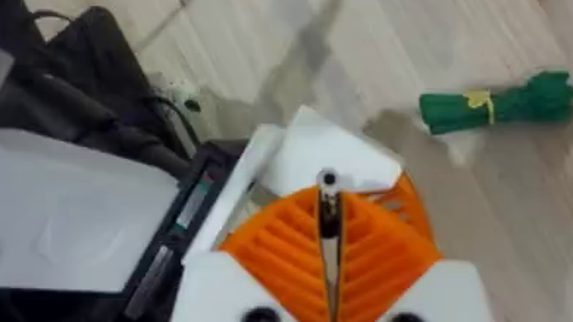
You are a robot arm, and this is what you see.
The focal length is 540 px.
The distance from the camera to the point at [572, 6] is 34.5cm.
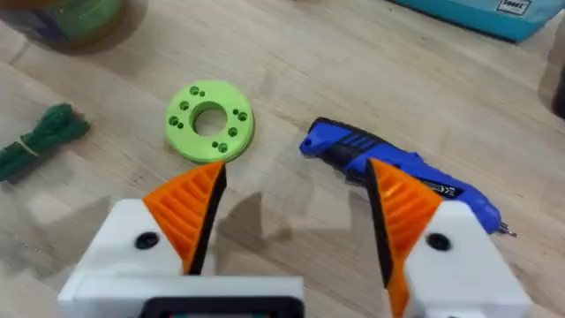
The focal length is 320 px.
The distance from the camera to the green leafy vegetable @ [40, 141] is 31.0cm.
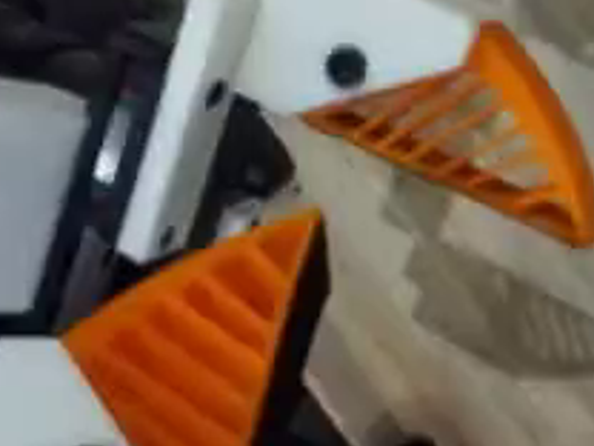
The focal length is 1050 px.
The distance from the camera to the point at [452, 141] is 24.8cm.
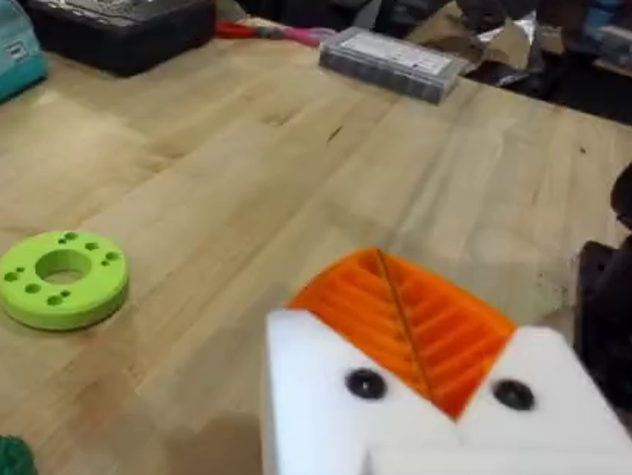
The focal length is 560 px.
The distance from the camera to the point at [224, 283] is 42.2cm.
